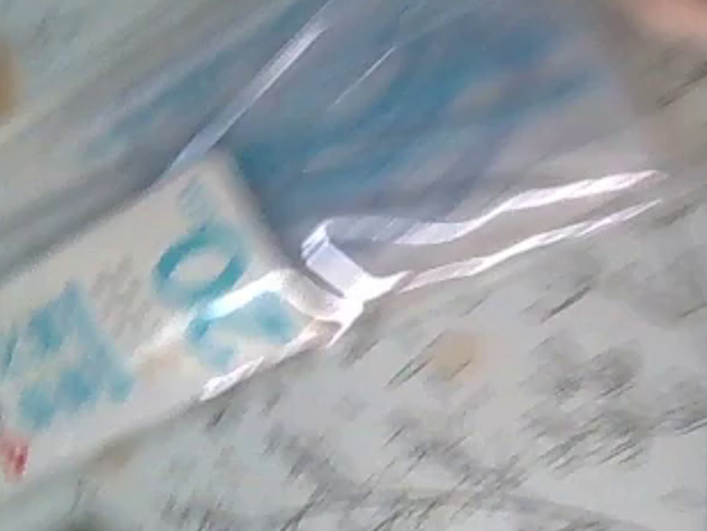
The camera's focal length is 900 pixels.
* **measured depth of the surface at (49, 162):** 23 cm
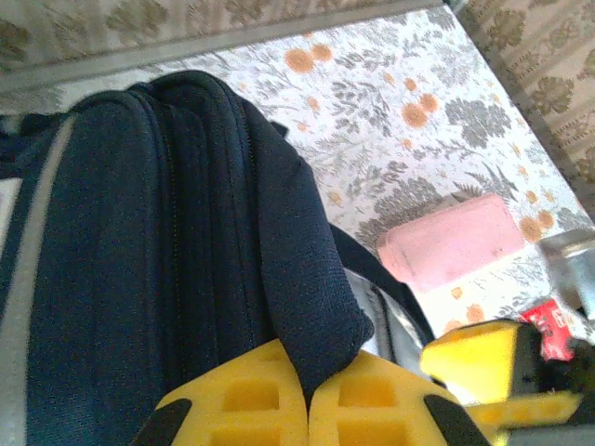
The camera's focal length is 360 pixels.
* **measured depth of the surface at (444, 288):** 45 cm
